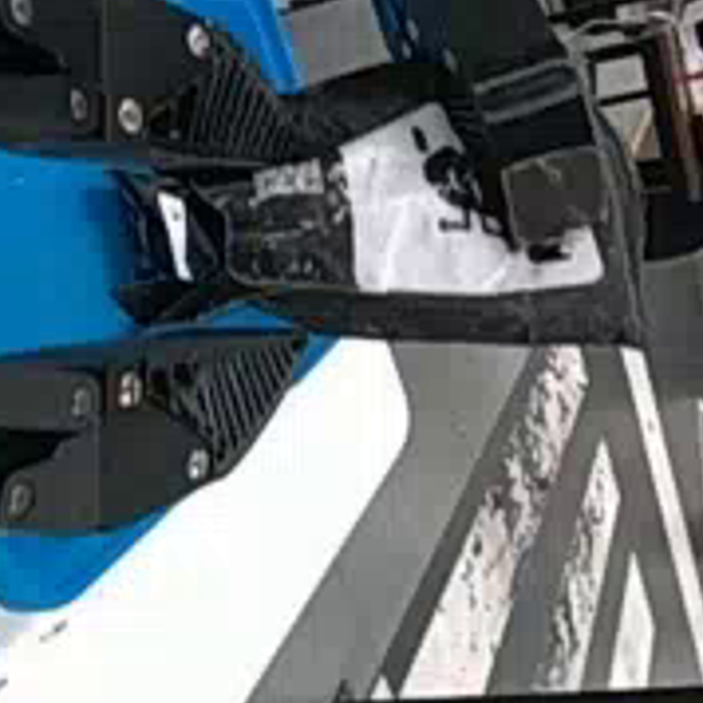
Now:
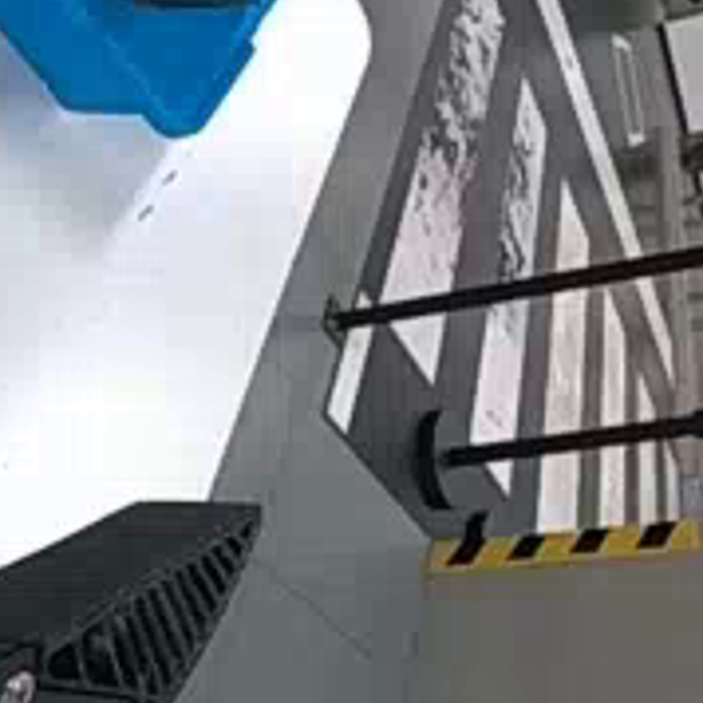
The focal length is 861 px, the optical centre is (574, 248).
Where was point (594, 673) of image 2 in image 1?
out of view
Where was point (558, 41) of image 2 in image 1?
[642, 403]
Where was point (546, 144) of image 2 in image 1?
[618, 511]
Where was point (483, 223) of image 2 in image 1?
[537, 600]
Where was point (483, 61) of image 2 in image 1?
[561, 420]
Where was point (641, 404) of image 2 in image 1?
out of view
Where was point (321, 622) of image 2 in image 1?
out of view
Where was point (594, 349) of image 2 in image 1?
out of view
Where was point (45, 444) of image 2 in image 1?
out of view
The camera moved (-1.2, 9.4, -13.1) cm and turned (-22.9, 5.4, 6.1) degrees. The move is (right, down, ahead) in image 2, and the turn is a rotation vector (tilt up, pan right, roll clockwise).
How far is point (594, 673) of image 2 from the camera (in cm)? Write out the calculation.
Same point in image 1: out of view, so can't triangulate
Depth by eye ≈ 215.2 cm
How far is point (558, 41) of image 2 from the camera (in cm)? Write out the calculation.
Same point in image 1: (642, 403)
Lens distortion: small
Corrected for the turn = (642, 403) rotated by (22.9, -5.4, -6.1) degrees = (558, 51)
Parallax in y = 51 − 41 = 10 px
Pixels from centre = 51 − 248 = -197 px
Depth = (focal length × move down − pixels from centre × move ahead) / parallax = (861 × 9.4 − (-197) × (-13.1)) / 10 = (8093.4 − 2580.7) / 10 = 5512.7 / 10 = 551.3 cm
